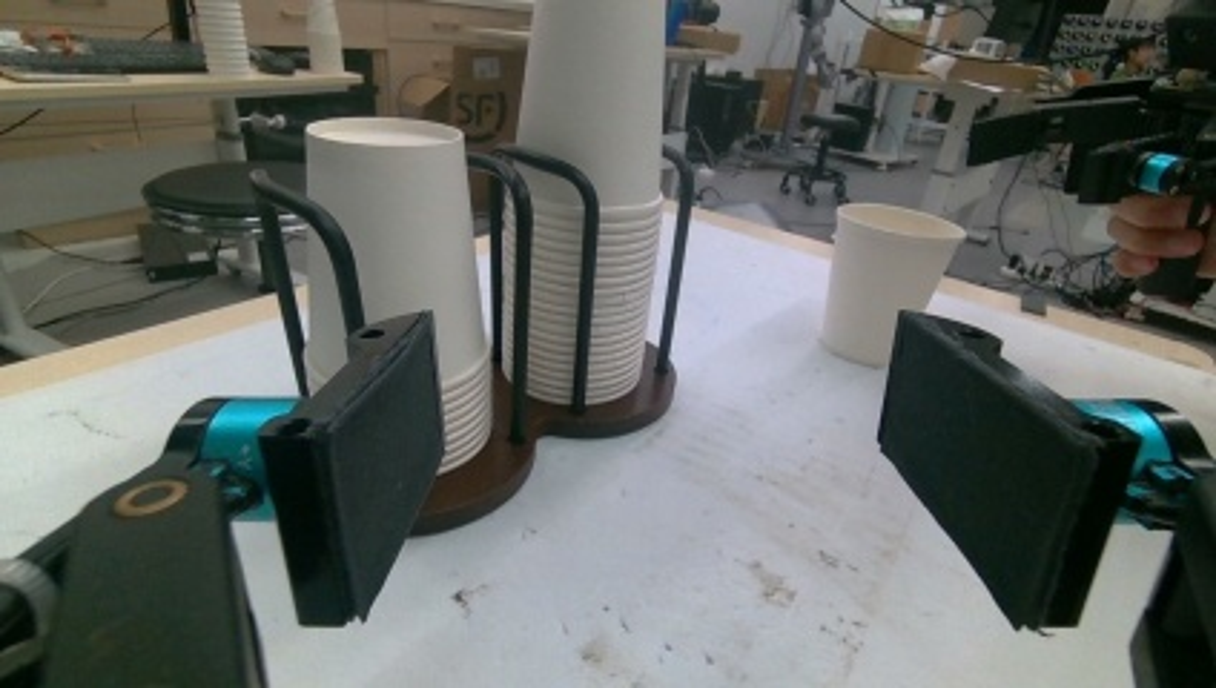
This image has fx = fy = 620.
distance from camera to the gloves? not in frame
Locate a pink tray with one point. not in view
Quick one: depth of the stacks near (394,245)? 212mm
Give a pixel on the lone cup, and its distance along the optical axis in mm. (887,282), 374mm
